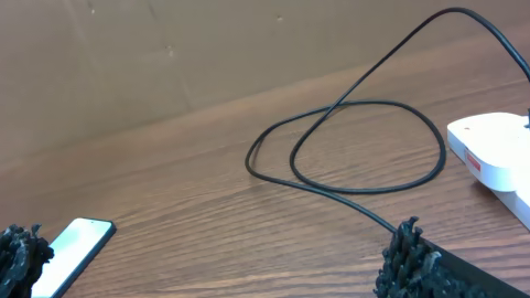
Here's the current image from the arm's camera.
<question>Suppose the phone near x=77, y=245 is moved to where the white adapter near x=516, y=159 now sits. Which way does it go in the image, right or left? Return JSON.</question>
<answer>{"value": "right"}</answer>
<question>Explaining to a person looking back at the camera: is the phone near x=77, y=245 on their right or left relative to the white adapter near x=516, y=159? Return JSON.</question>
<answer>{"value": "right"}</answer>
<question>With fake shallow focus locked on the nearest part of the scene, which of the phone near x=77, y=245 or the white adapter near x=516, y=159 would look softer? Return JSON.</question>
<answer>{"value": "the phone"}</answer>
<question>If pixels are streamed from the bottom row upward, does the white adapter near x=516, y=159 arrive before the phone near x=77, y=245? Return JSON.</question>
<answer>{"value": "no"}</answer>
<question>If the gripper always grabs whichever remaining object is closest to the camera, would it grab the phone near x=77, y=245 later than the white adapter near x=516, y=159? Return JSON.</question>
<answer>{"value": "yes"}</answer>
